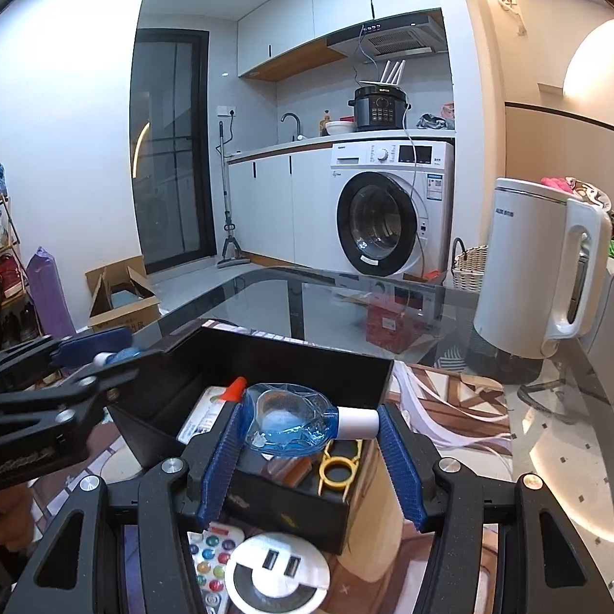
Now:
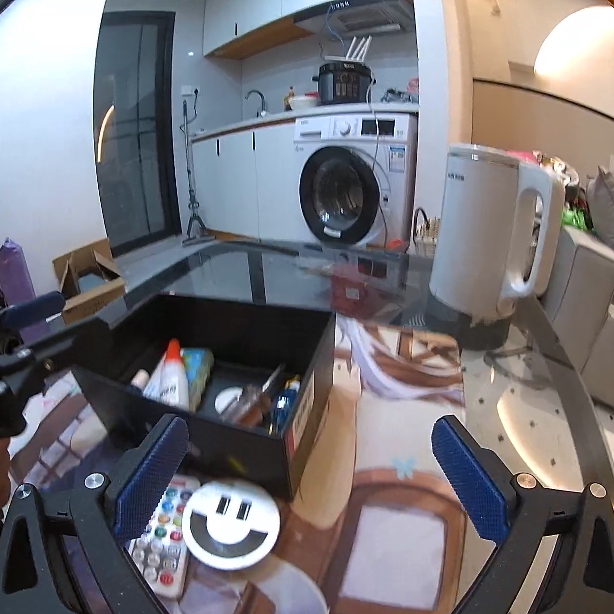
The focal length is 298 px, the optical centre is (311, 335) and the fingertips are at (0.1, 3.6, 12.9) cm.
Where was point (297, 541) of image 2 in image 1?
[343, 593]
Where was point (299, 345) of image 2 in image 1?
[354, 393]
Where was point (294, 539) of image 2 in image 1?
[340, 592]
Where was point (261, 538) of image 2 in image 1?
[309, 593]
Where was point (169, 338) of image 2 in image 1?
[211, 375]
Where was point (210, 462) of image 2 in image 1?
[257, 514]
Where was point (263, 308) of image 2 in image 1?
[316, 351]
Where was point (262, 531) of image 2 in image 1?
[310, 586]
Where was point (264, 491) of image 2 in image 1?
[312, 546]
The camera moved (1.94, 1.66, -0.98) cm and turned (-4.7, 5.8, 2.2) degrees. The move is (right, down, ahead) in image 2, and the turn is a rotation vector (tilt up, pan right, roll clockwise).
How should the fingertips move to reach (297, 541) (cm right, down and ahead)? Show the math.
In image 1: (343, 593)
Lens distortion: too large to triangulate
Estimated depth ≈ 14.7 cm
Right of the camera ≈ -0.8 cm
Down from the camera ≈ 12.3 cm
From the fingertips = (right, down, depth) - fingertips = (-0.8, 12.3, 14.7) - (0.1, 3.6, 12.9) = (-0.9, 8.7, 1.8) cm
Would the fingertips close on that exact spot? no
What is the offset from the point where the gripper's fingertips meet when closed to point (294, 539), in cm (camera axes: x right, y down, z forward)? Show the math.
In image 1: (340, 592)
Lens distortion: too large to triangulate
Estimated depth ≈ 14.8 cm
Right of the camera ≈ -1.0 cm
Down from the camera ≈ 12.3 cm
From the fingertips = (right, down, depth) - fingertips = (-1.0, 12.3, 14.8) - (0.1, 3.6, 12.9) = (-1.1, 8.7, 1.9) cm
Would the fingertips close on that exact spot? no
